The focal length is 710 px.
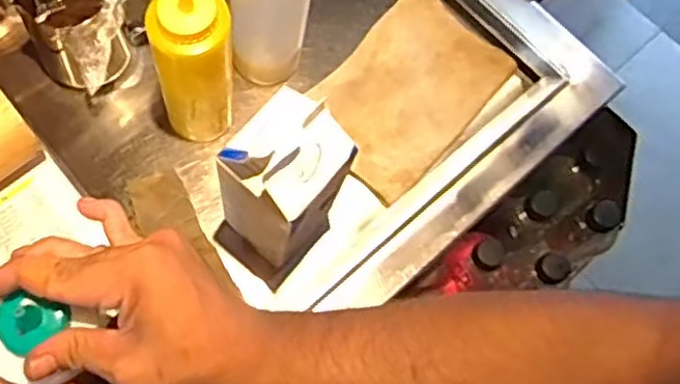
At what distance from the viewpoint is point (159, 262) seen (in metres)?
0.376

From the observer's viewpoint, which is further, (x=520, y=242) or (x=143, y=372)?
(x=520, y=242)

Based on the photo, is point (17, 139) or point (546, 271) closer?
point (17, 139)

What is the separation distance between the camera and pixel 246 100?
0.710 m

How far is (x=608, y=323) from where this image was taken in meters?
0.368

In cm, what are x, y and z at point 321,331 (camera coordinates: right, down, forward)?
(-1.1, 7.6, 39.8)

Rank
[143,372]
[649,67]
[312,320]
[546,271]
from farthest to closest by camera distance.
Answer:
[649,67], [546,271], [312,320], [143,372]

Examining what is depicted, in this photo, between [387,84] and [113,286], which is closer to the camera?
[113,286]

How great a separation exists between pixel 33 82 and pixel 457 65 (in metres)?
0.425

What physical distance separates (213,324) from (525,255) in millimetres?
479

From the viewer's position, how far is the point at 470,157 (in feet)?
2.270

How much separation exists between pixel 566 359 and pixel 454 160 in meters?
0.343

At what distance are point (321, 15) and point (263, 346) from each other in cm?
42.6

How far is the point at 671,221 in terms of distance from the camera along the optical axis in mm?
1542

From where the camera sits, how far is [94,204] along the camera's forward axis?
1.439 ft

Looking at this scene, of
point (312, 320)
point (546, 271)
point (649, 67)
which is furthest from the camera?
point (649, 67)

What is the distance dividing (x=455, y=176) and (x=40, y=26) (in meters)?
0.398

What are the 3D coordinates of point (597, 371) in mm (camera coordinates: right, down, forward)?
(122, 85, 365)

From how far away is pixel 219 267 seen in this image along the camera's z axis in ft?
2.119

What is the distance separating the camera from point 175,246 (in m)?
0.390

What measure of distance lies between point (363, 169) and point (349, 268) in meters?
0.094

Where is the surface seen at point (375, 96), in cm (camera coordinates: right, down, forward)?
(3.4, -9.4, 69.5)

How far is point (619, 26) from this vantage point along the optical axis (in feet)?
5.478
